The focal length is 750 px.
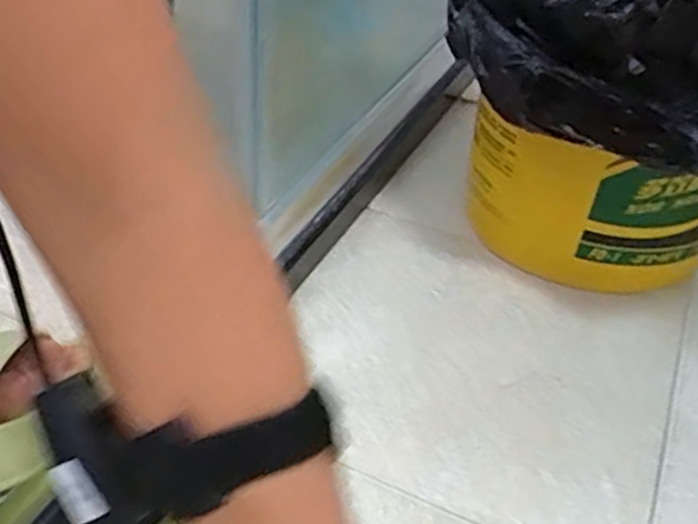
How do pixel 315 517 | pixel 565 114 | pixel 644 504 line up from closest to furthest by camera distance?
pixel 315 517, pixel 644 504, pixel 565 114

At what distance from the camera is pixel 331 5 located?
92.0 cm

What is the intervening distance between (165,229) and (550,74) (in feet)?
1.277

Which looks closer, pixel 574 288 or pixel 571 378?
pixel 571 378

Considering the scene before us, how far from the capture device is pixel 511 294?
660mm

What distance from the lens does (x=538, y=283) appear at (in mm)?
676

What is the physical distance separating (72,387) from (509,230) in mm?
481

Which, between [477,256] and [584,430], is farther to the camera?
[477,256]

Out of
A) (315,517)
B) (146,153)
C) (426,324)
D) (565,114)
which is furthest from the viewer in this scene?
(426,324)

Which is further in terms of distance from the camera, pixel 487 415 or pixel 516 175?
pixel 516 175

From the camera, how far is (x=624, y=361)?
1.985 ft

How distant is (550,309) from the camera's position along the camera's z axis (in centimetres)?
64.9

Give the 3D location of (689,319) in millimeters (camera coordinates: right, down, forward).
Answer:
(283, 49, 651)

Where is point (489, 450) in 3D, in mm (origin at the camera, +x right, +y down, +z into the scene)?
(96, 130, 521)

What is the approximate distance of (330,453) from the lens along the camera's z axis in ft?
0.851

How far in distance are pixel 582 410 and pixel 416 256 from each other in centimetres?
20.7

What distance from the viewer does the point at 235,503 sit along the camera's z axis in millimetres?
248

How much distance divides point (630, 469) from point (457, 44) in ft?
1.145

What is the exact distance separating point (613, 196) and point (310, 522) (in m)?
0.433

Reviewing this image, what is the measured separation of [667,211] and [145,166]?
0.501m

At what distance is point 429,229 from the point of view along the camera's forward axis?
71.9 cm

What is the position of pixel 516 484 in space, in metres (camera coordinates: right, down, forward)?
(0.109, 0.147, 0.500)

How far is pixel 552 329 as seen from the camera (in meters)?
0.629
